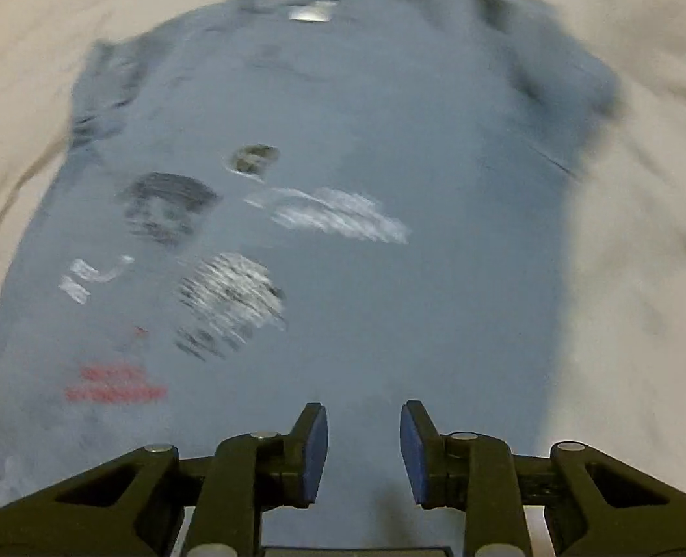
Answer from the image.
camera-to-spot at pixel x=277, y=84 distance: 38cm
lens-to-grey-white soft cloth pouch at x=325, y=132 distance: can't see any grey-white soft cloth pouch
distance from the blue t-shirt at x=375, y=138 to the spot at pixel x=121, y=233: 20cm
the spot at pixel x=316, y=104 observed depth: 35cm
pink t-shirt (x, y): no pink t-shirt in view
